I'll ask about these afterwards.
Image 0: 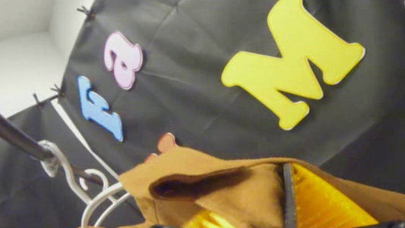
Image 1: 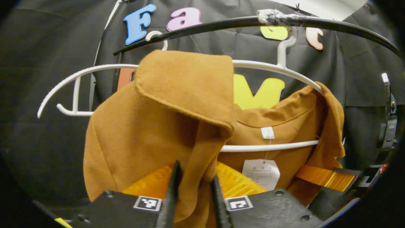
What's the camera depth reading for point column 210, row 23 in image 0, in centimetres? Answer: The camera is 71.2 cm from point column 210, row 23 in image 0.
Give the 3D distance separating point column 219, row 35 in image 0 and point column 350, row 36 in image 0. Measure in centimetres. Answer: I'd say 39.2 cm.
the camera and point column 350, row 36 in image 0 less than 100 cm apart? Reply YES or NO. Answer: YES
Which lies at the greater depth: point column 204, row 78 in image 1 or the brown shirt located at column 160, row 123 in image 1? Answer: My answer is the brown shirt located at column 160, row 123 in image 1.
